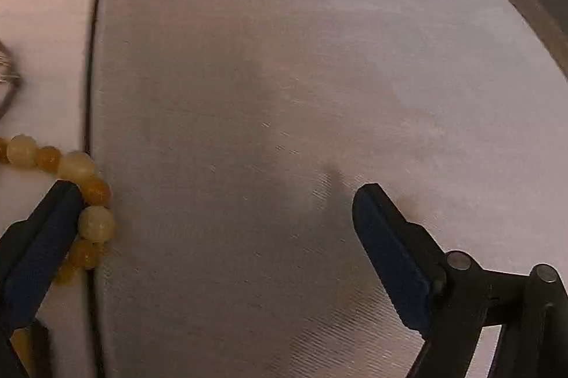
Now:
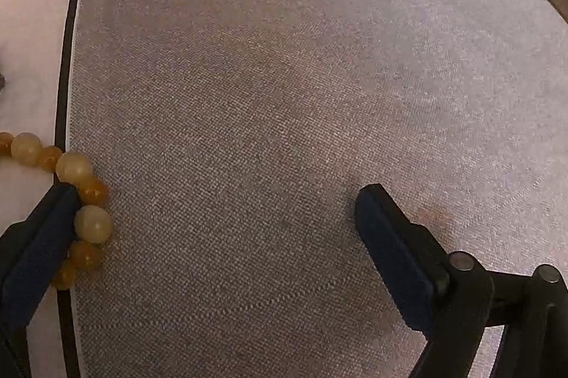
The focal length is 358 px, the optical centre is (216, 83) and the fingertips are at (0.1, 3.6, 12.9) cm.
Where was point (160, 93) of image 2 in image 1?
[171, 100]
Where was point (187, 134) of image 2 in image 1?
[193, 139]
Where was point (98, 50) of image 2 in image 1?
[118, 57]
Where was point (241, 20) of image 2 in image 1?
[258, 36]
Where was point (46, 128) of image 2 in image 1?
[68, 135]
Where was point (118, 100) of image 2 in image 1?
[131, 106]
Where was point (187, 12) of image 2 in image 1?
[205, 24]
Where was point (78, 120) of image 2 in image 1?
[100, 129]
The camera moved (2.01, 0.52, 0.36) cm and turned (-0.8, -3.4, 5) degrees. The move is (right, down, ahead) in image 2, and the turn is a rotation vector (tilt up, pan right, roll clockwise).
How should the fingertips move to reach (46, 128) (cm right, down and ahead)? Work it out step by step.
Same point in image 1: (68, 135)
Lens distortion: too large to triangulate
Depth ≈ 13.6 cm
Right of the camera ≈ -7.1 cm
Down from the camera ≈ 1.9 cm
Offset = (right, down, depth) - fingertips = (-7.1, 1.9, 13.6) - (0.1, 3.6, 12.9) = (-7.2, -1.7, 0.7) cm
Would the fingertips close on that exact spot? no
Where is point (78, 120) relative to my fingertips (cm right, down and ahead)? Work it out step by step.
Same point in image 1: (100, 129)
Lens distortion: too large to triangulate
Depth ≈ 13.9 cm
Right of the camera ≈ -5.7 cm
Down from the camera ≈ 1.5 cm
Offset = (right, down, depth) - fingertips = (-5.7, 1.5, 13.9) - (0.1, 3.6, 12.9) = (-5.8, -2.1, 1.0) cm
Would the fingertips close on that exact spot? no
